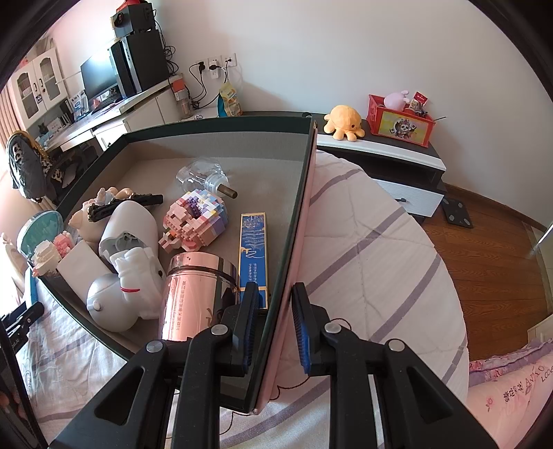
Input: From the camera, how far is the spot at (337, 357), in cm? Roughly is fine. Return JSON.
Output: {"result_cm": 6}
Input: The spot at (412, 215): how much farther than the spot at (257, 370), in cm? Roughly is fine. Return JSON.
Output: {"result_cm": 91}
Input: Between the spot at (235, 339) and the spot at (200, 209), what's closest to the camera? Return JSON.
Output: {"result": "spot at (235, 339)"}
Input: distance from camera to the spot at (400, 221), in cm? Roughly is fine. Return JSON.
Output: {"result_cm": 17}
Input: What's the camera's distance to the spot at (140, 90), in cm? Roughly is fine. Return JSON.
Output: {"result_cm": 76}
Input: What distance is there between the spot at (235, 339) and the spot at (140, 90), in cm? Roughly is fine. Return JSON.
Output: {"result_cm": 126}
Input: Using depth, how far is the spot at (200, 209) from the spot at (337, 357), in cm? Roughly is fine. Return JSON.
Output: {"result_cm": 15}
